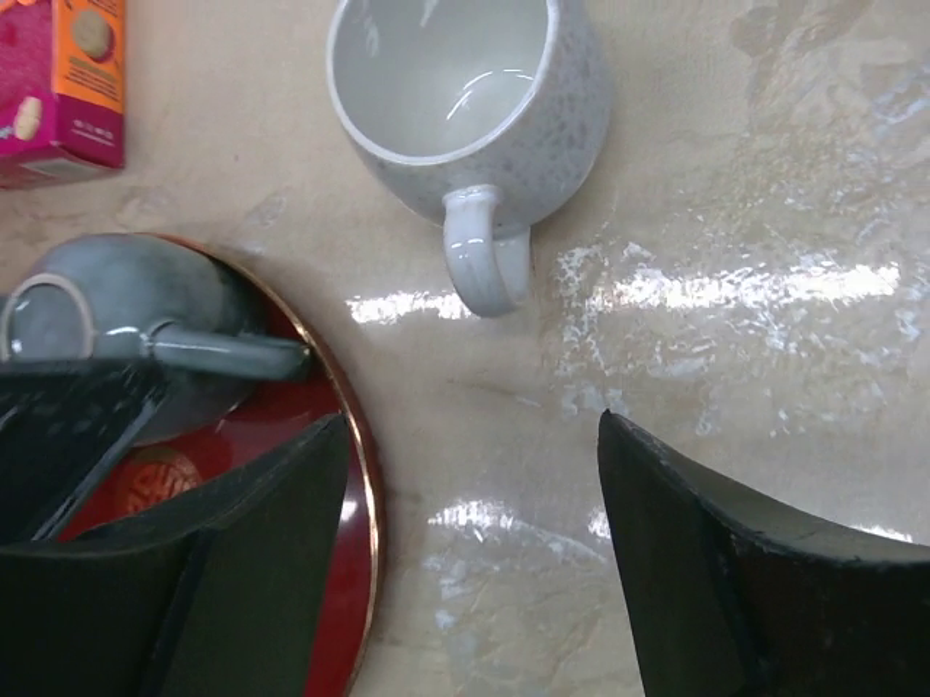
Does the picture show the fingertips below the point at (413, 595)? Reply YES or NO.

NO.

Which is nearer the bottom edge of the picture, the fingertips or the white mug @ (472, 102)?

The fingertips.

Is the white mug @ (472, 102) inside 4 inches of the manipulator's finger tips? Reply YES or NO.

NO.

